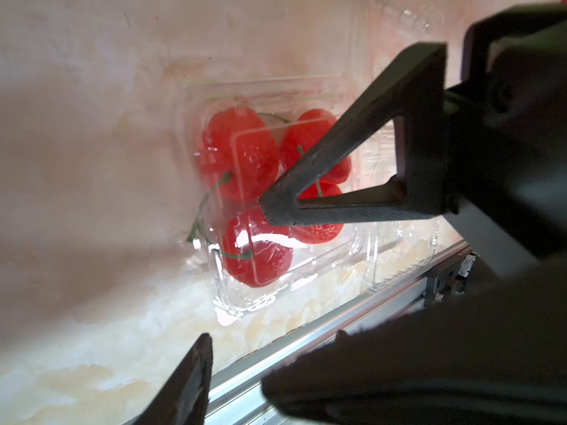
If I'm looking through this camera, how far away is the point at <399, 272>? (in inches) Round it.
11 inches
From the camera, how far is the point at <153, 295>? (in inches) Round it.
5 inches
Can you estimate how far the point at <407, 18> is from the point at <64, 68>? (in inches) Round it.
9 inches
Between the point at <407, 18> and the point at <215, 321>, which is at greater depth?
the point at <407, 18>
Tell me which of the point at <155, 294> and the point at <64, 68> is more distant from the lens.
the point at <155, 294>
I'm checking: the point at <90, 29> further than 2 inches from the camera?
yep
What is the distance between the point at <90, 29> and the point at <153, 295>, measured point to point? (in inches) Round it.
4 inches
